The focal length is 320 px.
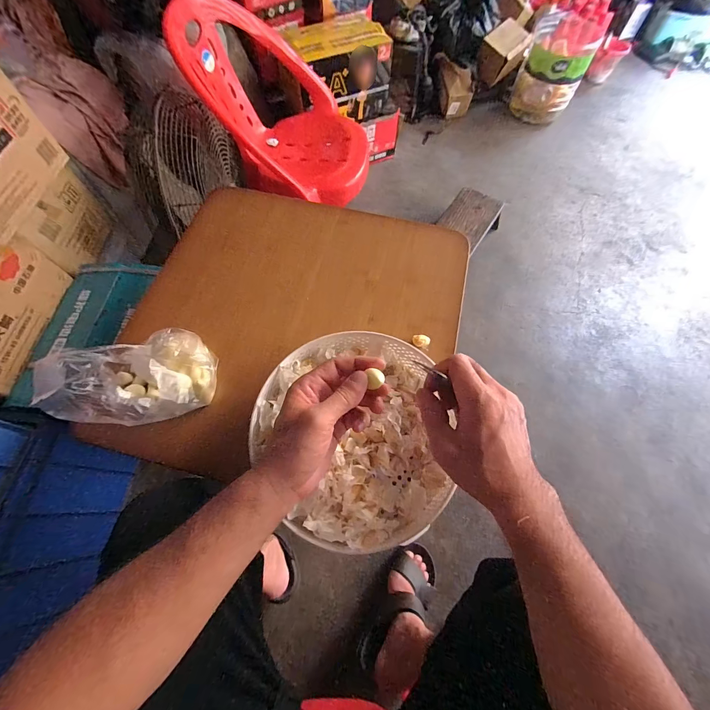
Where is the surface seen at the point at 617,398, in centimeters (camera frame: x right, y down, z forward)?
(73.7, 12.3, 90.7)

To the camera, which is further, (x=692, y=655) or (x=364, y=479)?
(x=692, y=655)

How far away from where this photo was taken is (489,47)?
1346mm

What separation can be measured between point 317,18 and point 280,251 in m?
1.086

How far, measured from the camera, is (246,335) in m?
0.475

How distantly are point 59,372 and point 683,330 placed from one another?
1.529 metres

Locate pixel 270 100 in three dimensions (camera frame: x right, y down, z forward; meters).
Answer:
(-0.313, -0.945, 1.198)

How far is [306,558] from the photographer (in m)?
0.744

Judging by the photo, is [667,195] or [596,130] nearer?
[667,195]

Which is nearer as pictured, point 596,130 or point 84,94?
point 84,94

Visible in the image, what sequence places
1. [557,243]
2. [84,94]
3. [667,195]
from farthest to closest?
[667,195] → [557,243] → [84,94]

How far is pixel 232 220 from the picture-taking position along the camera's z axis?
0.563 meters

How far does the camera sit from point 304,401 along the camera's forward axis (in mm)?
288

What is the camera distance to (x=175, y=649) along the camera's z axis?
252mm

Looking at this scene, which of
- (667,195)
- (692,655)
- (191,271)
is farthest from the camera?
(667,195)

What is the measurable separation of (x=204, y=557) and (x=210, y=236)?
482 mm

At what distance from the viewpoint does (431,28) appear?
129.3 cm

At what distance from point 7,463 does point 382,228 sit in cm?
72.9

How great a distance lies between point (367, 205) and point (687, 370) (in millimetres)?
1165

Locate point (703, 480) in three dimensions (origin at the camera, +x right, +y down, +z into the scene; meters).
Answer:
(0.894, 0.322, 0.830)

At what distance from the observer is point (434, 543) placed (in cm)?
75.5

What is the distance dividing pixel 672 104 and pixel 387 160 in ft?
5.503

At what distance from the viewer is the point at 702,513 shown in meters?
0.799
